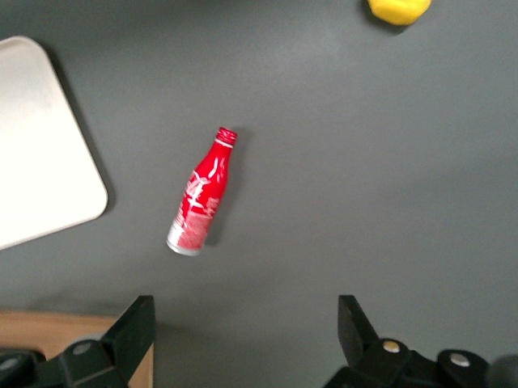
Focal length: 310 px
Question: I'm about to grab the coke bottle. How wide is it?
Answer: 5.1 cm

Question: Determine the length of the coke bottle.
Answer: 19.0 cm

Question: distance from camera to the coke bottle?
Answer: 42.2 cm

